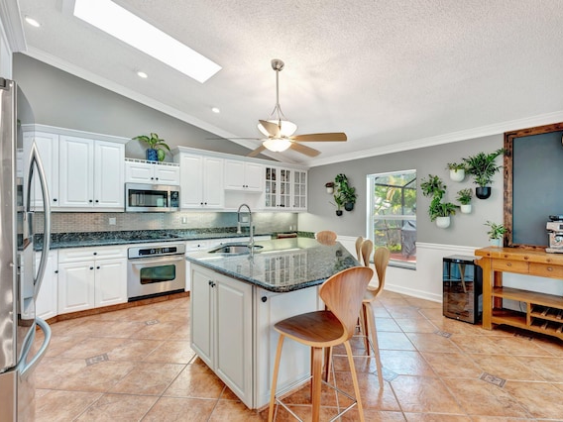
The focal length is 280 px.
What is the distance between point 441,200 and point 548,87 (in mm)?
1633

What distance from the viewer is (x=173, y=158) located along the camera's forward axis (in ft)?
15.4

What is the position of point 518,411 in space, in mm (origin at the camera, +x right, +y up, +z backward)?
(1539, -1299, -1780)

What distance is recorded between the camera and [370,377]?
7.13 ft

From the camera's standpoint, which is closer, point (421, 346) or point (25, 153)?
point (25, 153)

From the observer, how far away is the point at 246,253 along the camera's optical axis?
261 centimetres

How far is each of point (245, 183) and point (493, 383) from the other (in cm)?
420

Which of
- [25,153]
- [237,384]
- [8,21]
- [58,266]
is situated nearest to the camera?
[25,153]

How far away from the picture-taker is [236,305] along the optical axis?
6.07 ft

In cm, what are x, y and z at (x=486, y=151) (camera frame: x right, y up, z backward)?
(258, 76, -347)

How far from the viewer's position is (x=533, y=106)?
294cm

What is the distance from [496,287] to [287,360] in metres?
2.81

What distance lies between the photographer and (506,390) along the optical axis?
6.52ft

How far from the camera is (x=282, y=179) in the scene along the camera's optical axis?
5.67m

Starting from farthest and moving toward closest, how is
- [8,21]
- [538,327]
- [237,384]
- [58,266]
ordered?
[58,266] → [538,327] → [237,384] → [8,21]

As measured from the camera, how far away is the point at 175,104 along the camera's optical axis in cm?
456

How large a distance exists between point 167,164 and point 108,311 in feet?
7.01

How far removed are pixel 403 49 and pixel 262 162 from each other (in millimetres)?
3281

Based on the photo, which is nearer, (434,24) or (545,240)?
(434,24)

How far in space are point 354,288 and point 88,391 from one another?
6.75 ft

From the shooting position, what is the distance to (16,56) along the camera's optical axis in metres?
3.60

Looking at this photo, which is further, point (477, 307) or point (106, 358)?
point (477, 307)

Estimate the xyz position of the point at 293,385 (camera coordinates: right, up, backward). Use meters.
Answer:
(0.09, -1.20, -1.94)
